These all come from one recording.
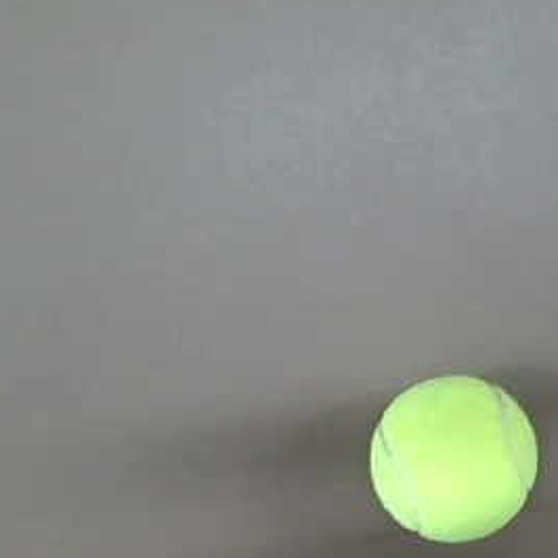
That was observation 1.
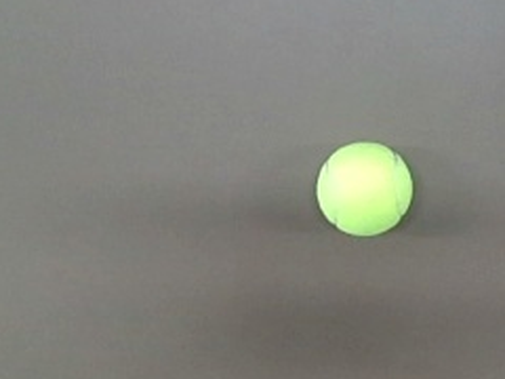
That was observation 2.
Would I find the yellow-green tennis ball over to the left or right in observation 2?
Right.

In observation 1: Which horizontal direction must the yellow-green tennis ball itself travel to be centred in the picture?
Left.

